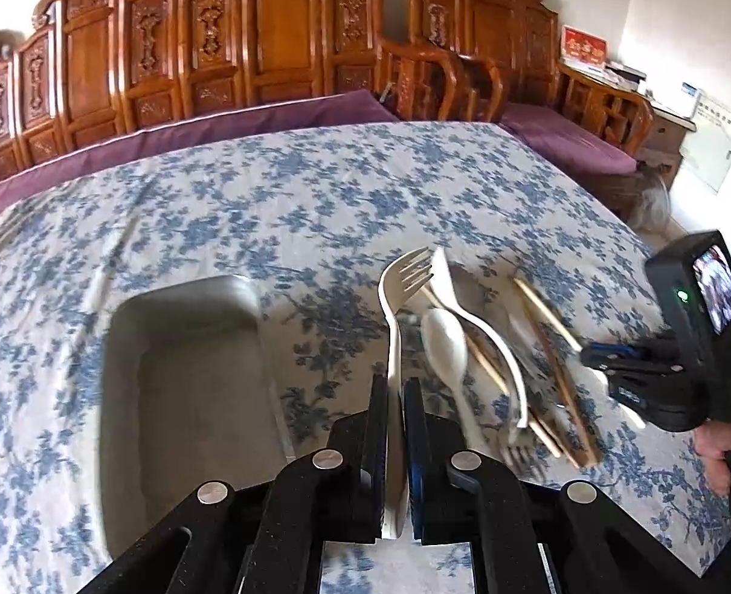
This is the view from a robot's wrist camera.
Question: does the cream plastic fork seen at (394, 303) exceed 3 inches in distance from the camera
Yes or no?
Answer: yes

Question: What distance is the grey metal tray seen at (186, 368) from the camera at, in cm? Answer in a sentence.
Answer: The camera sees the grey metal tray seen at (186, 368) at a depth of 26.7 centimetres.

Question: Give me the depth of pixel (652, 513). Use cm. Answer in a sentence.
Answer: From where the picture was taken, pixel (652, 513) is about 18.0 centimetres away.

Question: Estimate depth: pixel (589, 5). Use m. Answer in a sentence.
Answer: Looking through the camera, pixel (589, 5) is about 1.107 metres away.

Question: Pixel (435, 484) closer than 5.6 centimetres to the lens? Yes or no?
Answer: no

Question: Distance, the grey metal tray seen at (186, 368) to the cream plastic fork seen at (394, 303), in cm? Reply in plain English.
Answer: Straight-line distance, the grey metal tray seen at (186, 368) to the cream plastic fork seen at (394, 303): 19.0 centimetres.

